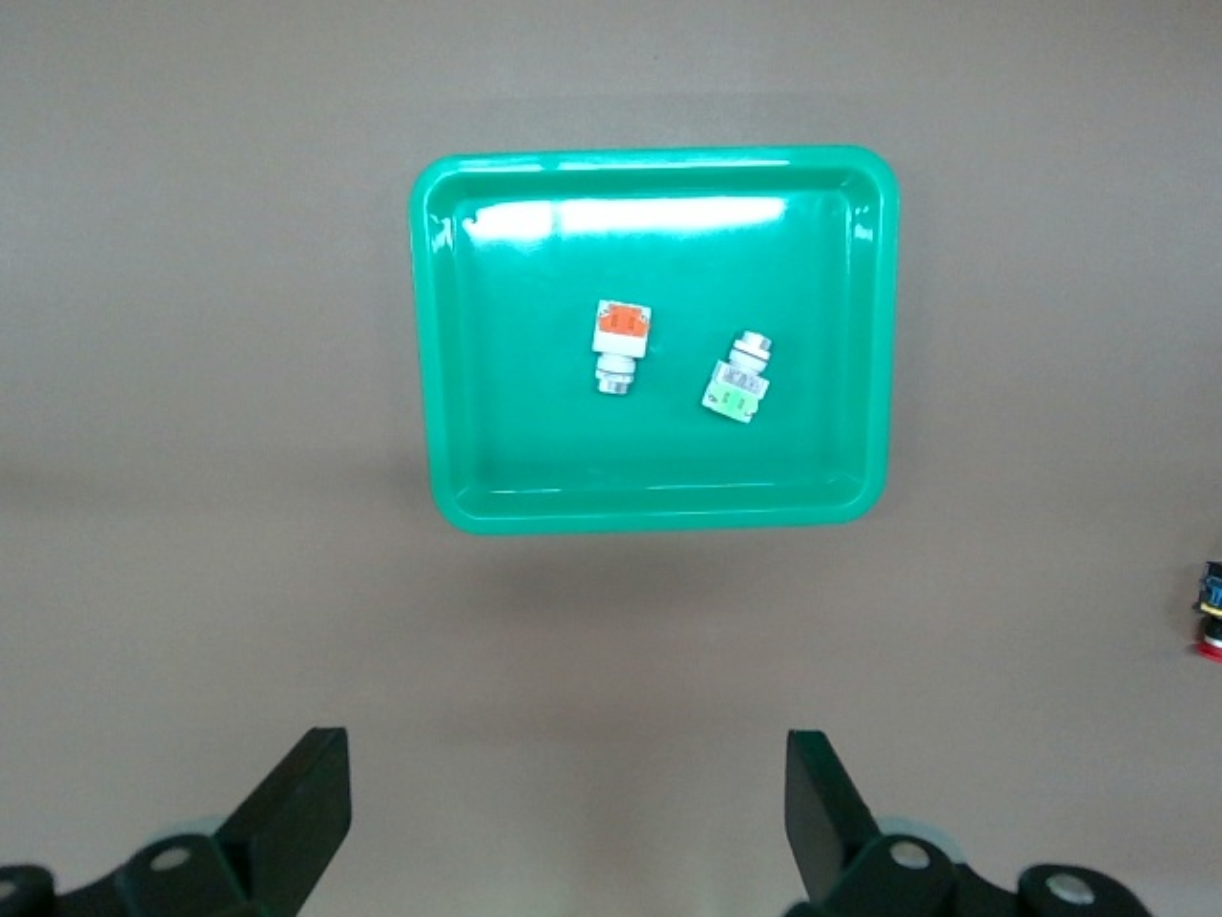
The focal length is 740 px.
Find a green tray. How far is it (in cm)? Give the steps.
Location: (459, 342)
Edges: (418, 346), (892, 334)
Span in pixels = √((892 - 418)² + (346 - 334)²) = 474 px
Actual span ≈ 33.1 cm
Distance = focal length × actual span / span in pixels = 740 × 33.1 / 474 = 51.7 cm
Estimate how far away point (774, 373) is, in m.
0.552
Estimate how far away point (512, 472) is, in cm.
56.5
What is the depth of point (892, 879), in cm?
9.9
